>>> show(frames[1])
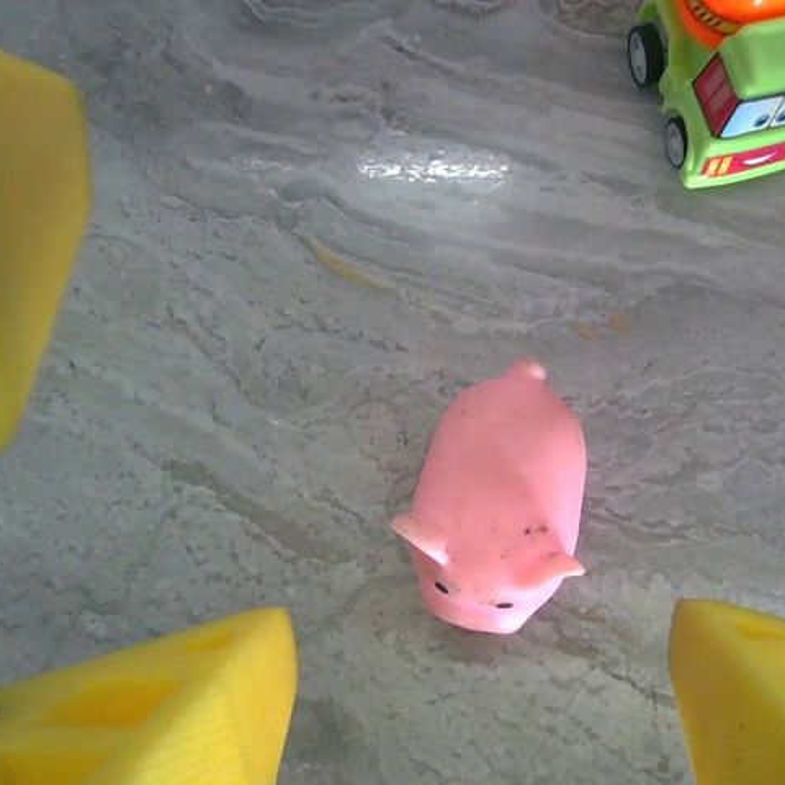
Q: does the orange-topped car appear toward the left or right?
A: Right
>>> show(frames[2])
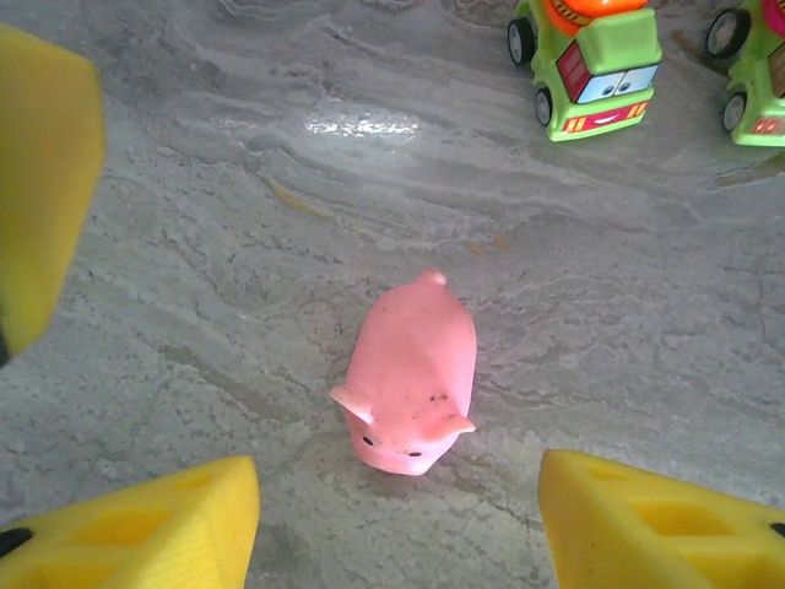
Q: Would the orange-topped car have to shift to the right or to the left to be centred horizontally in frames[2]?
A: Left
